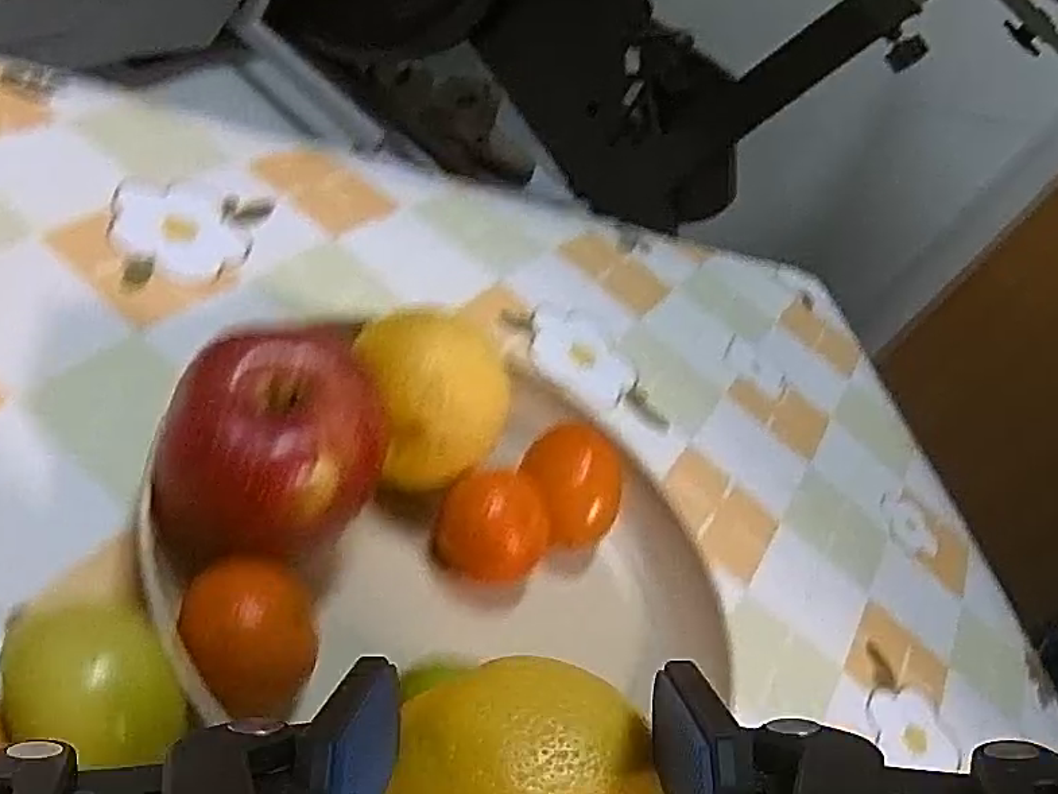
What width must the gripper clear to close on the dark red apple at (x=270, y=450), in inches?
~2.3in
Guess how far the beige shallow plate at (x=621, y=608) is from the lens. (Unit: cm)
~34.6cm
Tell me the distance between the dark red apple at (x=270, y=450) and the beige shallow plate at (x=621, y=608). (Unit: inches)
~6.0in
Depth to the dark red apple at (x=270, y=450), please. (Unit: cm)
~24.1cm
